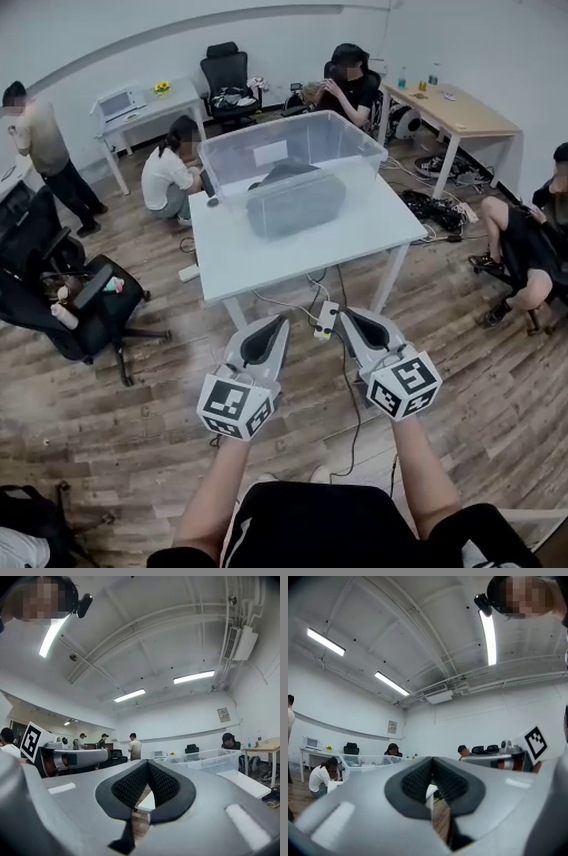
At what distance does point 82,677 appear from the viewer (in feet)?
7.841

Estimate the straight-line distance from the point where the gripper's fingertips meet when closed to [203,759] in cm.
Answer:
101.2

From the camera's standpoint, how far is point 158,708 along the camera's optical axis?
368.4cm

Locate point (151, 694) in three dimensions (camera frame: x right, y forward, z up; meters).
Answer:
(0.487, 3.556, 0.932)

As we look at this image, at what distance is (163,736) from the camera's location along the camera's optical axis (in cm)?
324.6

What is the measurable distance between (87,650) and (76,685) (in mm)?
1590

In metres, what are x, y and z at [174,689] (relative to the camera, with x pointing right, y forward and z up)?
(1.380, 3.109, 1.094)

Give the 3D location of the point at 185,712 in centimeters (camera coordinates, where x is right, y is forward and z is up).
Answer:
(185.0, 305.4, 15.0)

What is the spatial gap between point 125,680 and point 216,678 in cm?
341.1

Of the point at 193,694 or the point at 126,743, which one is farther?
the point at 126,743

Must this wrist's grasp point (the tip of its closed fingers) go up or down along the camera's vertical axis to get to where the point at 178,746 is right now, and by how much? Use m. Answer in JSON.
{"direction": "down", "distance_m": 1.144}

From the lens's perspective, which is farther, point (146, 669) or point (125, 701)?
point (125, 701)

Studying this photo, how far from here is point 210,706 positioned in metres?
2.590

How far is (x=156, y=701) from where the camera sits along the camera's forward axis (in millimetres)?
3607

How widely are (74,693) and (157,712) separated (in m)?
3.457

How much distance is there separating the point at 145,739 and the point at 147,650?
3.252 metres

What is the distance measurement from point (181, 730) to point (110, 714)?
11.129 ft

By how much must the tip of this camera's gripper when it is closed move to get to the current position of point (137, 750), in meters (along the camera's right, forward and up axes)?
(-0.092, 2.409, -1.031)

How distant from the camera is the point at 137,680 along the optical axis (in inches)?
112.03

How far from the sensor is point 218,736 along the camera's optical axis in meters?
2.198

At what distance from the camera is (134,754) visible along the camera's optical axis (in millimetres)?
2491

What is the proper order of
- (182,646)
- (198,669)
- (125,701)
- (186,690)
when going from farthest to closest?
(125,701) > (186,690) > (198,669) > (182,646)

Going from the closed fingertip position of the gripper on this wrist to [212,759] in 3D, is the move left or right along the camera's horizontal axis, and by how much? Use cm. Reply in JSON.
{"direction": "right", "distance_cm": 48.4}

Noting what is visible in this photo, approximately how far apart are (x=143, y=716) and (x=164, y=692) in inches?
59.25

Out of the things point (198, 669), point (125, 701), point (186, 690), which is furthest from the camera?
point (125, 701)

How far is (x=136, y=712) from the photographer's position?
4179mm
